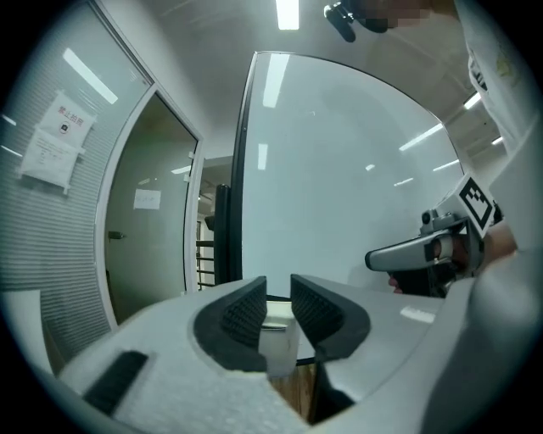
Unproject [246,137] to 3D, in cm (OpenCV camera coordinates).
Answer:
(-4.8, -14.1, 20.5)

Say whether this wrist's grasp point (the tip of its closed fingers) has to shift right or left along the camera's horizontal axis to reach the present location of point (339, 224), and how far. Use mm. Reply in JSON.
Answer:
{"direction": "right", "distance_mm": 101}

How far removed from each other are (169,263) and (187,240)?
0.324 m

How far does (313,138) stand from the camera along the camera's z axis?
0.699 feet

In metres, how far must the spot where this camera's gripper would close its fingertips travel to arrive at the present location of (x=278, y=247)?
0.077

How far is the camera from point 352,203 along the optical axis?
0.202 meters

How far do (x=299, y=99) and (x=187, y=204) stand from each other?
153.2 centimetres

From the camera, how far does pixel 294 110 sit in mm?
220

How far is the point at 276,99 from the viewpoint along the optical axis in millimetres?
223

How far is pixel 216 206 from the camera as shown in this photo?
0.175m

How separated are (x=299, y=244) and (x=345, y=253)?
8.3 centimetres

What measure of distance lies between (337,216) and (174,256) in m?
1.631

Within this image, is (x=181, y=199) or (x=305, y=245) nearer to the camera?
(x=305, y=245)

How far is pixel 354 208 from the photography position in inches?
7.90

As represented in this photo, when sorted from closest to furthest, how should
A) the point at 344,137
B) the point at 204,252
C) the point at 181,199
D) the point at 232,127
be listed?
the point at 344,137 → the point at 181,199 → the point at 232,127 → the point at 204,252

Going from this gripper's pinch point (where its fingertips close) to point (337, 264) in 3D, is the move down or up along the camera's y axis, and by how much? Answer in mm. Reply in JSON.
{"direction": "down", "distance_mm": 24}

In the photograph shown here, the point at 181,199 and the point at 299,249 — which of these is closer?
the point at 299,249

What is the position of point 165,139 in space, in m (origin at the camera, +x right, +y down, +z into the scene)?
(-1.094, -0.786, 0.957)

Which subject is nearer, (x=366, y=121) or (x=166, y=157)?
(x=366, y=121)

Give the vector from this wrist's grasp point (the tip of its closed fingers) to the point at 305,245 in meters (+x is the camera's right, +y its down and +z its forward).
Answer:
(0.040, -0.009, 0.079)

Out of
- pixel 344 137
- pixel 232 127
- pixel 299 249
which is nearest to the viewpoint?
pixel 299 249

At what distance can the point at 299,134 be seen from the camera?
0.213m

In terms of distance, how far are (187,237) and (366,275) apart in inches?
63.14

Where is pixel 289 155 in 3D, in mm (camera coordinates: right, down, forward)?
(28, -104, 206)

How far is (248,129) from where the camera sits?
20.8 centimetres

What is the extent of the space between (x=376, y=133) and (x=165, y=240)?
169.1cm

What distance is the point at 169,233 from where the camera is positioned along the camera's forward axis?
114.5 centimetres
